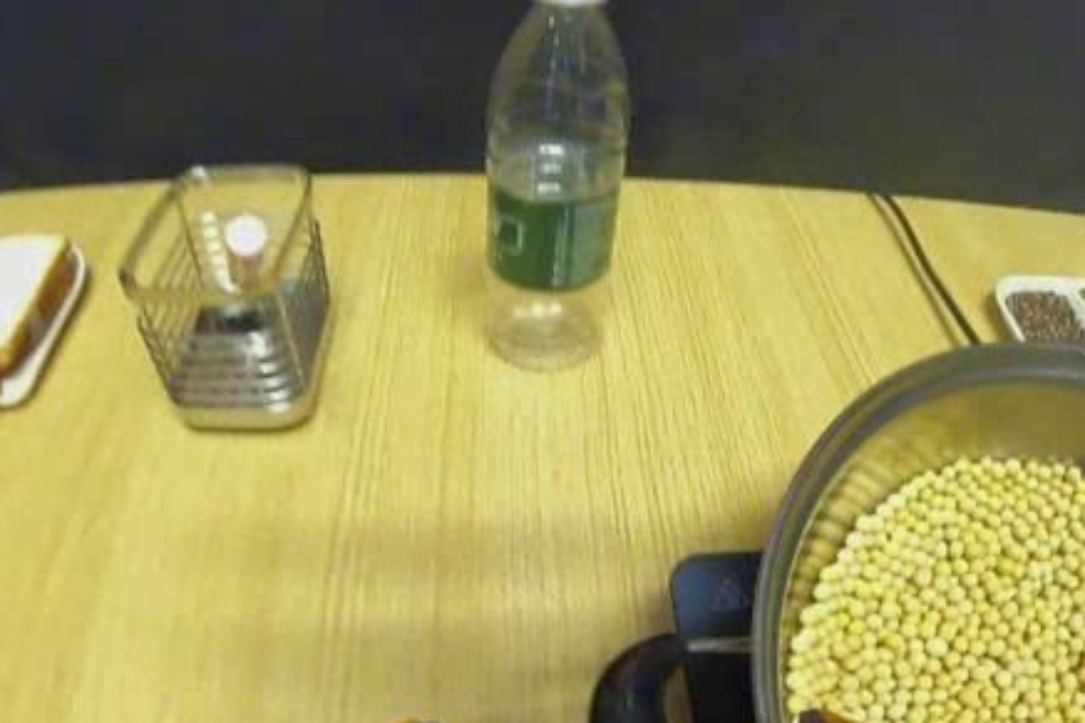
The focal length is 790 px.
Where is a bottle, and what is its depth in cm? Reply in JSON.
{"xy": [559, 90], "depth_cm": 29.9}
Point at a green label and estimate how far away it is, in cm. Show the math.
Pixel: (549, 234)
Edge pixels: (490, 235), (611, 243)
Apparent span = sqrt((611 - 490)^2 + (243 - 235)^2) = 121 px
True span ≈ 5.5 cm
Distance = focal length * true span / apparent span = 790 * 5.5 / 121 = 35.9 cm
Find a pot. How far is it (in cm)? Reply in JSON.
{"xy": [1034, 401], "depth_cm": 28.2}
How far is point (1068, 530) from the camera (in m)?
0.275
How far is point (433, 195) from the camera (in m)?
0.516
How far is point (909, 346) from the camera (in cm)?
44.9
